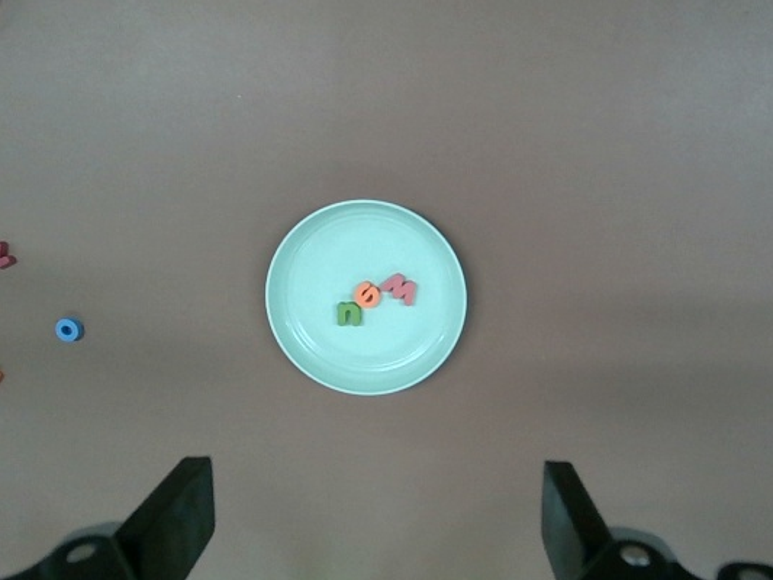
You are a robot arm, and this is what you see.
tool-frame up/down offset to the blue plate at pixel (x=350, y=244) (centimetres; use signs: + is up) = +3.8
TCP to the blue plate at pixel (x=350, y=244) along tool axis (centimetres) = 40.5
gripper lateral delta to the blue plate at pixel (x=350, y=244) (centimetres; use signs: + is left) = +5.5
